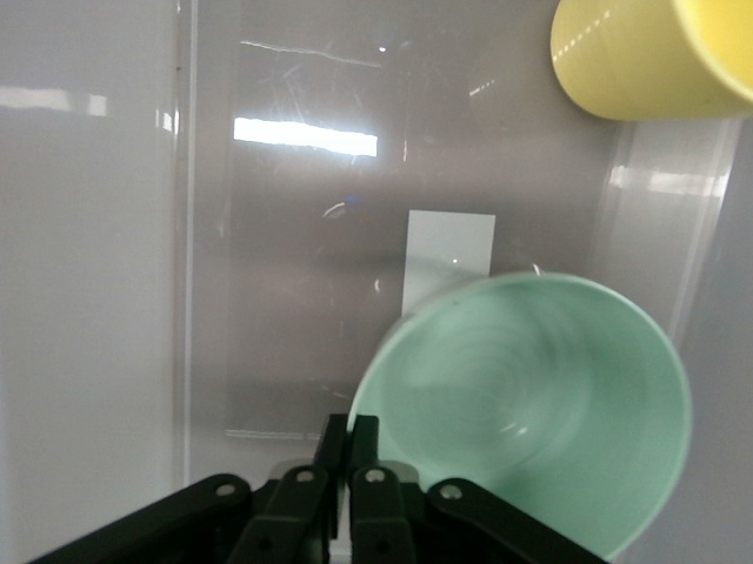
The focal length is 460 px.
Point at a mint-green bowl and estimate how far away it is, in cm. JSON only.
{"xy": [532, 387], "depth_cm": 19.6}
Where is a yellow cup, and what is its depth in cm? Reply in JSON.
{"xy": [633, 59], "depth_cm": 11.5}
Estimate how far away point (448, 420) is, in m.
0.199
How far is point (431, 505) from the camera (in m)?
0.108
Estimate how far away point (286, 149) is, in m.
0.176
